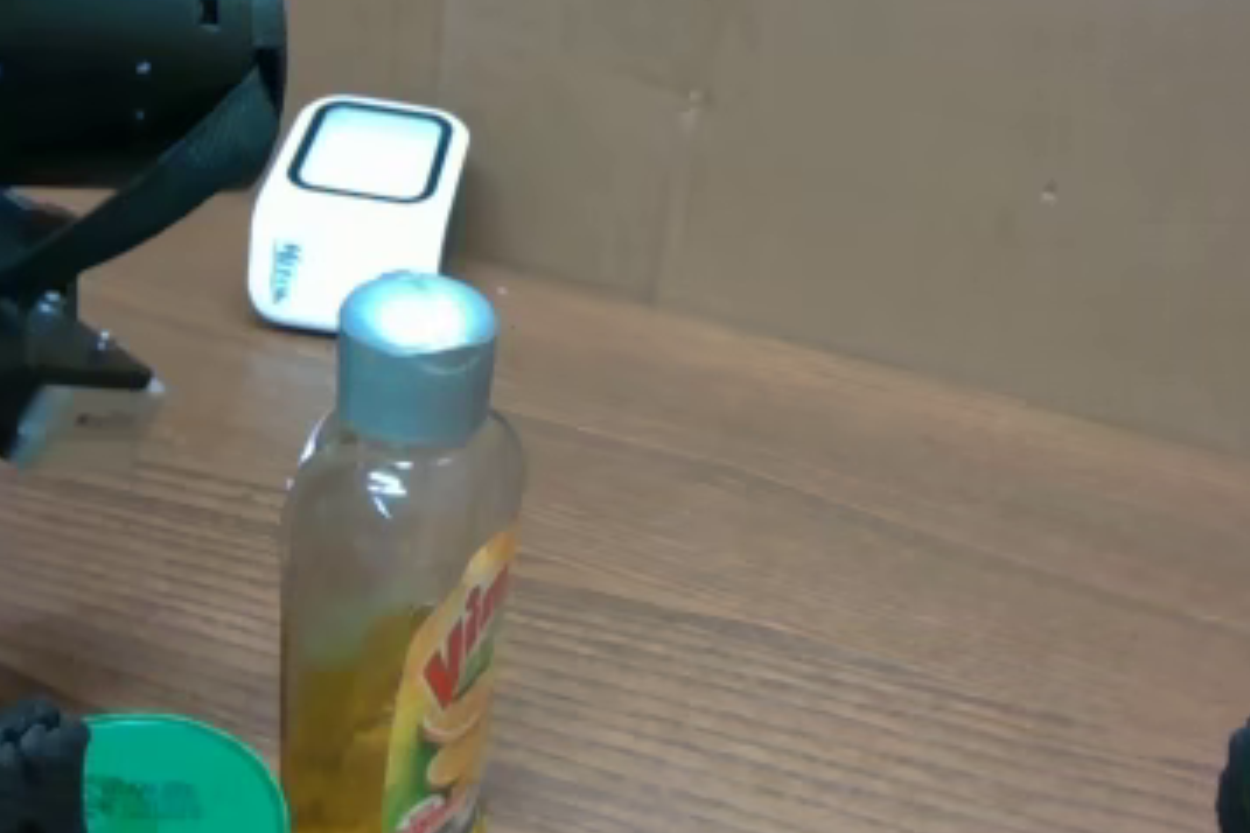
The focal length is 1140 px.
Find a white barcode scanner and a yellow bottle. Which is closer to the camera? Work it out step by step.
White barcode scanner: at (358, 190), depth ≈ 55.1 cm
Yellow bottle: at (414, 467), depth ≈ 22.3 cm
Depths: 22.3 < 55.1
Answer: yellow bottle
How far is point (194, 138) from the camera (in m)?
0.214
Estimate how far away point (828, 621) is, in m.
0.421
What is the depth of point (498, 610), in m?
0.247
